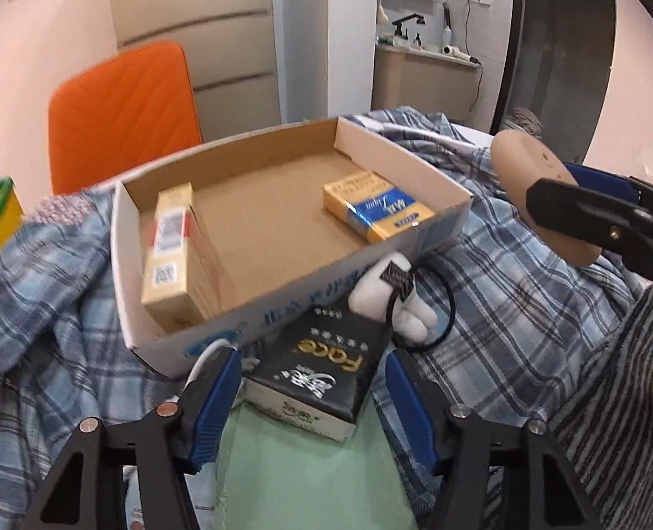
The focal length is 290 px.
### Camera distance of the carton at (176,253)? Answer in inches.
4.7 in

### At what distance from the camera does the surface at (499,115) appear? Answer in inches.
57.9 in

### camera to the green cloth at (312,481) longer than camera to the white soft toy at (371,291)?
No

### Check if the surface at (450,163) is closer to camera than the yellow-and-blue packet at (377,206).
No

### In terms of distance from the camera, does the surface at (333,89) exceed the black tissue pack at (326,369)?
Yes

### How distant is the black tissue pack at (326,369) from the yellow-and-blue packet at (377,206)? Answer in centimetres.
13.8 cm

